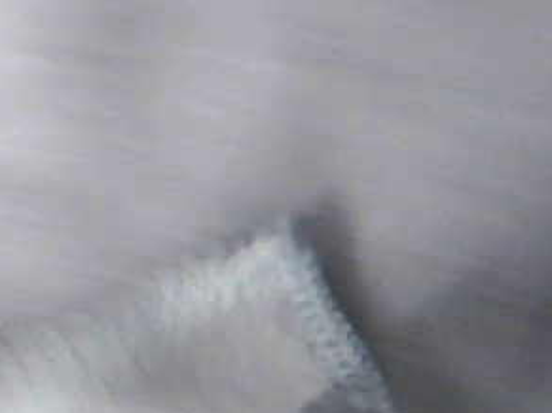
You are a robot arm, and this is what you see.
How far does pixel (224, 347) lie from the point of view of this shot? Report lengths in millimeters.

The camera is separated from pixel (224, 347) by 127 mm.

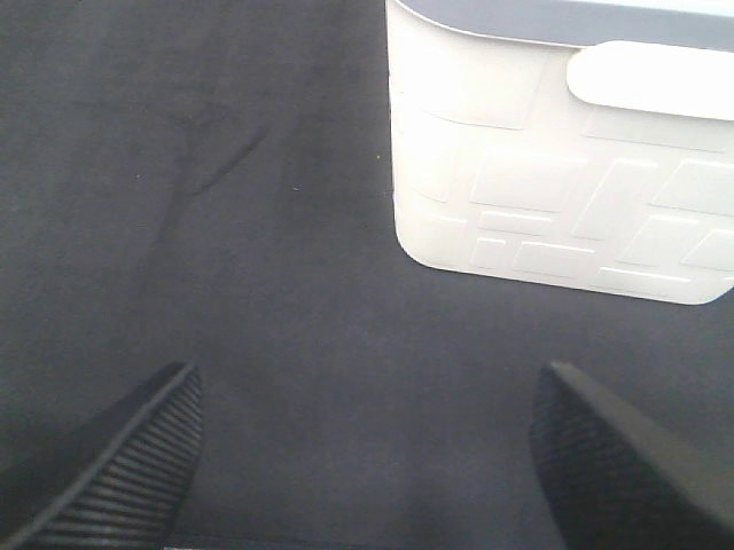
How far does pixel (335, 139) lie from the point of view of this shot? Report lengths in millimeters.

The camera is separated from pixel (335, 139) by 431 mm.

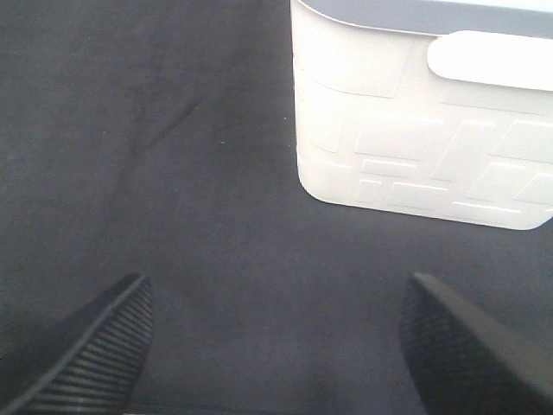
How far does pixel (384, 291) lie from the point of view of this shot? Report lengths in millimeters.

The camera is separated from pixel (384, 291) by 328 mm.

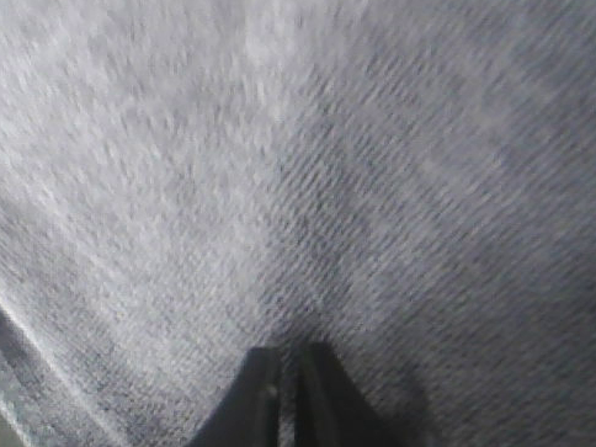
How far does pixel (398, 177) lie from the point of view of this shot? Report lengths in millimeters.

The camera is separated from pixel (398, 177) by 119 mm.

